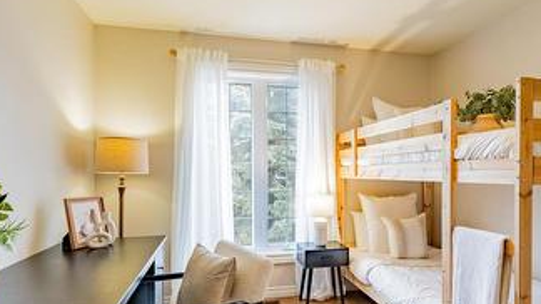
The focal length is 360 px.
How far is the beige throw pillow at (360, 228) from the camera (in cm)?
352.6
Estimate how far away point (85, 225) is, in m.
2.260
